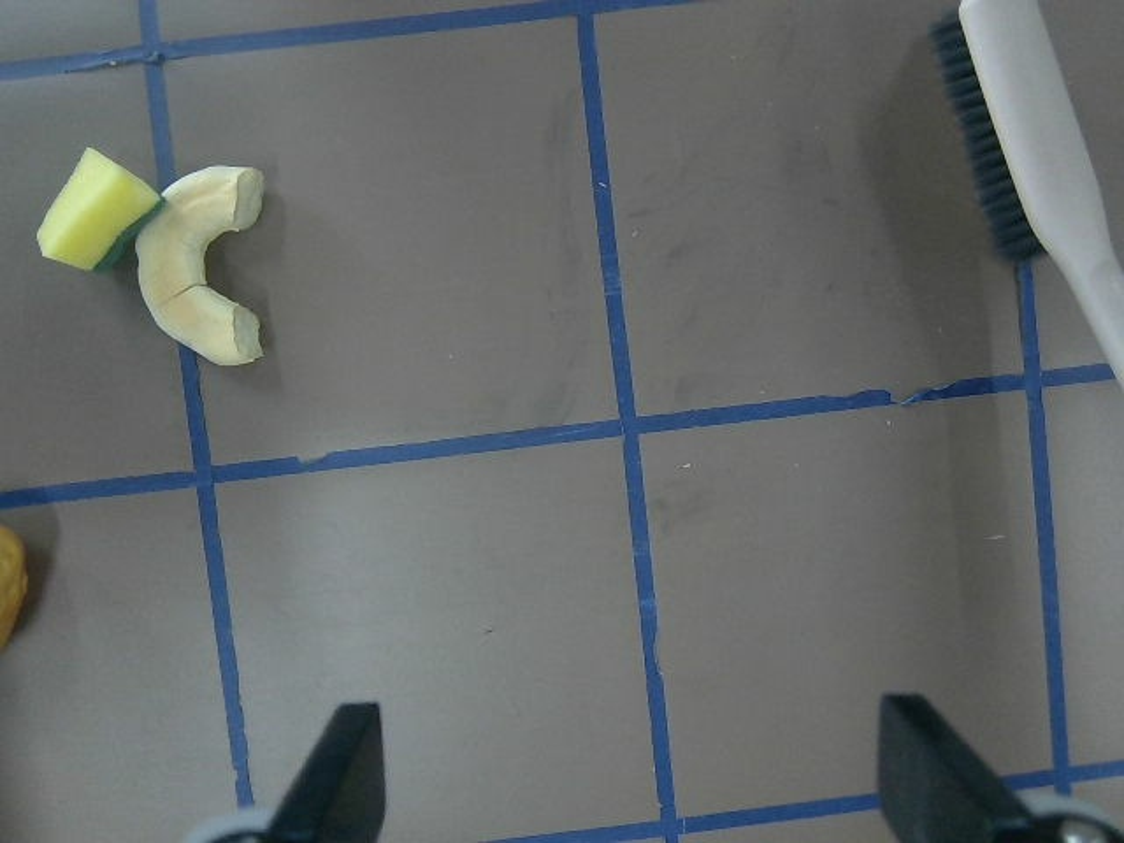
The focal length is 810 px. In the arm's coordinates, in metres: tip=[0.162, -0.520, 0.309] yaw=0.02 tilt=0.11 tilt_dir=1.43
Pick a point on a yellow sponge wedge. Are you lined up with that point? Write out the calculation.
Yellow sponge wedge: at (97, 209)
Spot straight below the gripper: (580, 528)
Gap right in the image ≈ -0.243 m
Gap up in the image ≈ 0.173 m
Image right, in the arm's axes = (cos(yaw), sin(yaw)) = (cos(0.02), sin(0.02)) = (1.000, 0.020)
Image up, in the arm's axes = (-sin(yaw), cos(yaw)) = (-0.020, 1.000)
Move = gap right × image right + gap up × image up = -0.243 × (1.000, 0.020) + 0.173 × (-0.020, 1.000) = (-0.246, 0.168) m
Target = tip + move = (0.162, -0.520) + (-0.246, 0.168) = (-0.084, -0.352) m
Distance to move = √((-0.246)² + 0.168²) = 0.298 m
Lined up (within 0.02 m)? 0.298 ≥ 0.02, so no
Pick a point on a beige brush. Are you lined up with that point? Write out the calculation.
Beige brush: at (1037, 143)
Spot straight below the gripper: (580, 528)
Gap right in the image ≈ 0.234 m
Gap up in the image ≈ 0.199 m
Image right, in the arm's axes = (cos(yaw), sin(yaw)) = (cos(0.02), sin(0.02)) = (1.000, 0.020)
Image up, in the arm's axes = (-sin(yaw), cos(yaw)) = (-0.020, 1.000)
Move = gap right × image right + gap up × image up = 0.234 × (1.000, 0.020) + 0.199 × (-0.020, 1.000) = (0.230, 0.204) m
Target = tip + move = (0.162, -0.520) + (0.230, 0.204) = (0.392, -0.316) m
Distance to move = √(0.230² + 0.204²) = 0.307 m
Lined up (within 0.02 m)? 0.307 ≥ 0.02, so no
